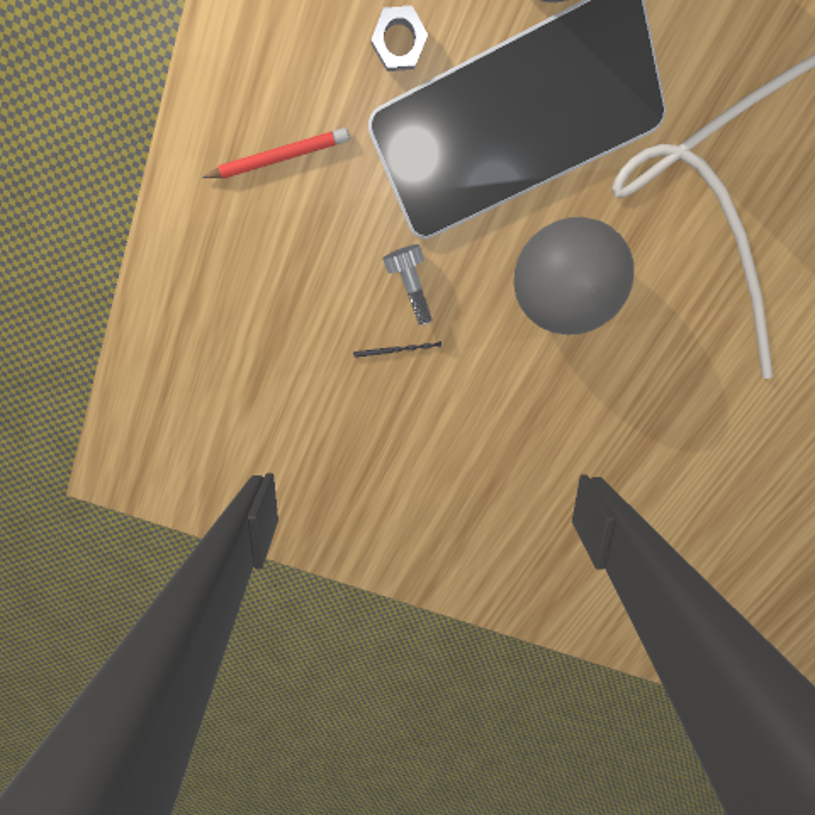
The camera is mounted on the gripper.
Query: Sideways distance, fingertips to the phone in millimetres? Digits only. Positive means left.
Result: -62
Query: Estimate the straight-line distance from the gripper tips to the nut. In millimetres, please. Digits only.
Result: 252
Query: How far off are the gripper fingertips from the drill bit in millimetres? Digits only.
Result: 211
Query: Check the distance from my fingertips to the bolt. In millimetres, please. Digits only.
Result: 197
Query: left or right of the gripper, the pen?
Result: left
Query: How far to go forward till I'm level with the ball in millimetres? Digits only.
Result: 150
